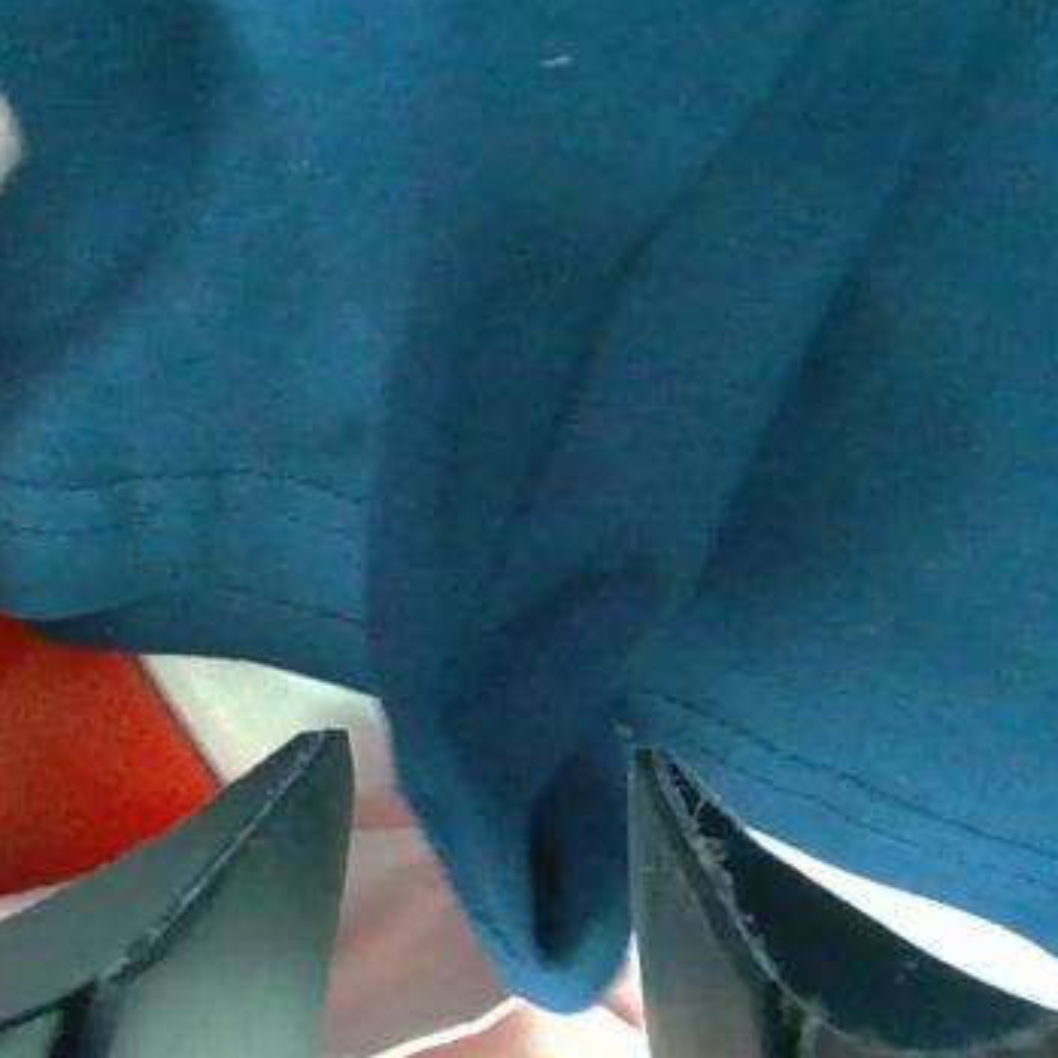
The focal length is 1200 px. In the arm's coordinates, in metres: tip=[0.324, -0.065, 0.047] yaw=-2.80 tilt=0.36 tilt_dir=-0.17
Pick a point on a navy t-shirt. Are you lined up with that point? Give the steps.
Navy t-shirt: pixel (871, 356)
Where the gripper would land: (515, 709)
Error right in the picture ≈ 0.036 m
Error up in the picture ≈ 0.047 m
Picture right, in the arm's axes = (cos(yaw), sin(yaw)) = (cos(-2.80), sin(-2.80)) = (-0.942, -0.335)
Picture up, in the arm's axes = (-sin(yaw), cos(yaw)) = (0.335, -0.942)
Move = error right × picture right + error up × picture up = 0.036 × (-0.942, -0.335) + 0.047 × (0.335, -0.942) = (-0.018, -0.056) m
Target = tip + move = (0.324, -0.065) + (-0.018, -0.056) = (0.306, -0.121) m
Distance to move = √((-0.018)² + (-0.056)²) = 0.059 m
Lined up (within 0.02 m)? 0.059 ≥ 0.02, so no
